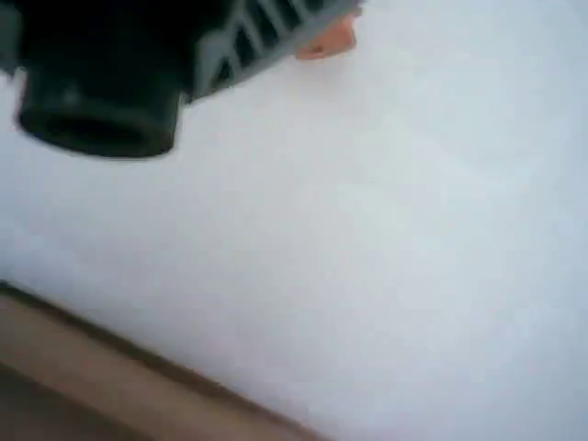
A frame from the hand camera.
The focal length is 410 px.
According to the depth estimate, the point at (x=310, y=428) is 0.220 m from the camera.
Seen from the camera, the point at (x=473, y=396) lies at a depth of 0.219 m.
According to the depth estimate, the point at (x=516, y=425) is 0.216 m from the camera.
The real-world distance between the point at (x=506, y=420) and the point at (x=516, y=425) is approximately 0.006 m.
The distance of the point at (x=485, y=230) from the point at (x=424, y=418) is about 0.106 m.
